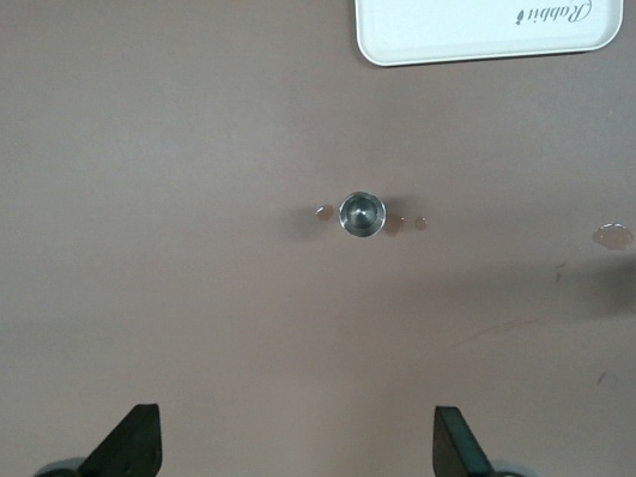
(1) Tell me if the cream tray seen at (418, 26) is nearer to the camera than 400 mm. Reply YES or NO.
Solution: NO.
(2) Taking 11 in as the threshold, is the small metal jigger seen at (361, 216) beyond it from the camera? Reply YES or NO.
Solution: YES.
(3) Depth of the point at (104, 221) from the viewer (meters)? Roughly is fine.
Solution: About 0.62 m.
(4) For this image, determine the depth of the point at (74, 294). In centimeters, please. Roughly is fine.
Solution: About 63 cm.
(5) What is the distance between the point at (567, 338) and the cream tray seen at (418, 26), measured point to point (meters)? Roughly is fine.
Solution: About 0.44 m.
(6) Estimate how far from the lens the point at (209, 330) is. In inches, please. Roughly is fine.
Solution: About 25 in.
